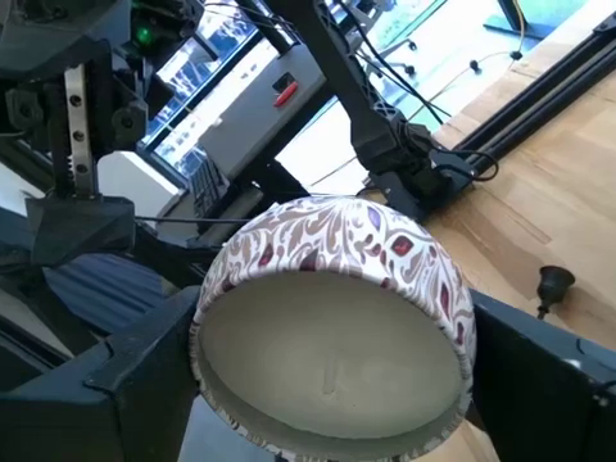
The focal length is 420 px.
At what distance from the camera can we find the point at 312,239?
0.080 m

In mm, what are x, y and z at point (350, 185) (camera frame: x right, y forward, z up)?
(280, 2739, 298)

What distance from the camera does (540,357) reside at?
0.072 metres

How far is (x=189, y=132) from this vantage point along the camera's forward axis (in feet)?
11.734

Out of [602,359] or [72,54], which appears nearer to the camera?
[602,359]

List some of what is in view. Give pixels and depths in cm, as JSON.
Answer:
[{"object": "patterned candle tin", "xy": [333, 326], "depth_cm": 9.6}]

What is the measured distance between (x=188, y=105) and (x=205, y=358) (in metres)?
3.685

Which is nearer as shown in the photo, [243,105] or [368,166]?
[368,166]

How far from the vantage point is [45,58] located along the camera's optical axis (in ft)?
0.587

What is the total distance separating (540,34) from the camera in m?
2.344

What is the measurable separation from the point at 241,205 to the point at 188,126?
2.758 meters

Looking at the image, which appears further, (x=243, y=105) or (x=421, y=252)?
(x=243, y=105)

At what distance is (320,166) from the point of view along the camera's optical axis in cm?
315.0

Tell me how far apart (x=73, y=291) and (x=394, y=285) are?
3.108 metres

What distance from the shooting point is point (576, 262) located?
0.447 meters

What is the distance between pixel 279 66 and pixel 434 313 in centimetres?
137.7

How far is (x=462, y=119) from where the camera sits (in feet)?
2.443

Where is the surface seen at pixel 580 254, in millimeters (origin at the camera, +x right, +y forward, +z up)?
(292, 450, -25)
